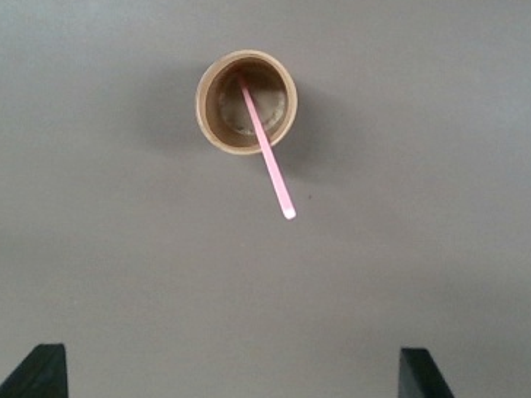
Input: If your eyes travel down the frame, which of the pink chopstick near column 288, row 207 or the brown cup near column 270, row 102 is the final one they meet? Format: JSON
Output: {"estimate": "the pink chopstick"}
Input: Would a student be correct in claiming the camera is closer to the pink chopstick near column 288, row 207 than to the brown cup near column 270, row 102? Format: JSON
Output: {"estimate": "yes"}
Input: Rebuilding this photo as paper cutout layers, should the pink chopstick near column 288, row 207 be placed in front of the brown cup near column 270, row 102? Format: JSON
Output: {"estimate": "yes"}
